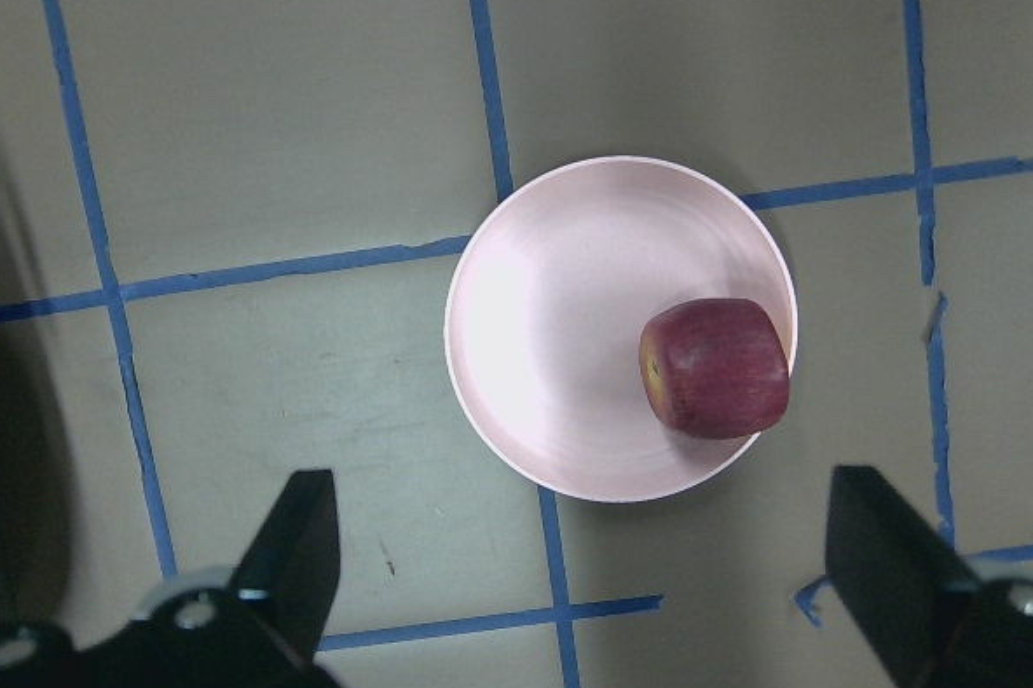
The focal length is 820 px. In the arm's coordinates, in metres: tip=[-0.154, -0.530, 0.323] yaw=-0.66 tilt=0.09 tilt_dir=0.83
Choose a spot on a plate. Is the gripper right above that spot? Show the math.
Plate: pixel (543, 329)
Where the gripper would land: (550, 296)
Offset right in the picture ≈ -0.004 m
Offset up in the picture ≈ -0.019 m
Picture right, in the arm's axes = (cos(yaw), sin(yaw)) = (cos(-0.66), sin(-0.66)) = (0.790, -0.613)
Picture up, in the arm's axes = (-sin(yaw), cos(yaw)) = (0.613, 0.790)
Move = offset right × picture right + offset up × picture up = -0.004 × (0.790, -0.613) + (-0.019) × (0.613, 0.790) = (-0.015, -0.013) m
New position = tip + move = (-0.154, -0.530) + (-0.015, -0.013) = (-0.169, -0.543) m
Distance to move = √((-0.015)² + (-0.013)²) = 0.01985 m
Lined up (within 0.02 m)? 0.01985 < 0.02, so yes
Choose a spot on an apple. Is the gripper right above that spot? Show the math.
Apple: pixel (714, 369)
Where the gripper would land: (550, 296)
Offset right in the picture ≈ 0.080 m
Offset up in the picture ≈ -0.029 m
Picture right, in the arm's axes = (cos(yaw), sin(yaw)) = (cos(-0.66), sin(-0.66)) = (0.790, -0.613)
Picture up, in the arm's axes = (-sin(yaw), cos(yaw)) = (0.613, 0.790)
Move = offset right × picture right + offset up × picture up = 0.080 × (0.790, -0.613) + (-0.029) × (0.613, 0.790) = (0.045, -0.072) m
New position = tip + move = (-0.154, -0.530) + (0.045, -0.072) = (-0.109, -0.602) m
Distance to move = √(0.045² + (-0.072)²) = 0.085 m
Lined up (within 0.02 m)? 0.085 ≥ 0.02, so no
